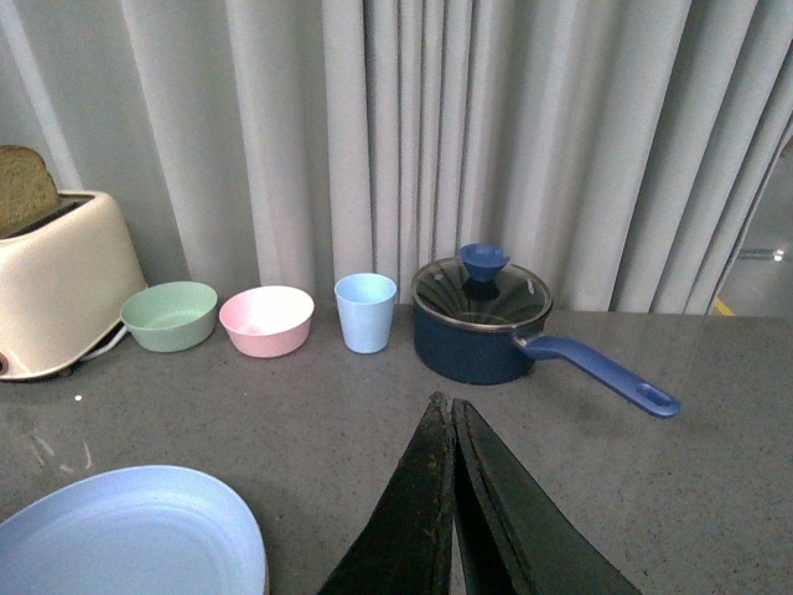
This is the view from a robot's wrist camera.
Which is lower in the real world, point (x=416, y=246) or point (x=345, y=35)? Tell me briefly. It's point (x=416, y=246).
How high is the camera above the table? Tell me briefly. The camera is at 0.37 metres.
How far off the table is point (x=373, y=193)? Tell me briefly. It's 0.17 metres up.
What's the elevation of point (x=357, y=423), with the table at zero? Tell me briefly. Its height is 0.00 metres.
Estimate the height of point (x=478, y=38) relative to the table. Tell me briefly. Its height is 0.35 metres.
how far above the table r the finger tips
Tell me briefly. The tips are 0.30 metres up.
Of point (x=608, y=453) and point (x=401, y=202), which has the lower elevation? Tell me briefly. Point (x=608, y=453) is lower.
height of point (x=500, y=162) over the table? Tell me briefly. Its height is 0.20 metres.
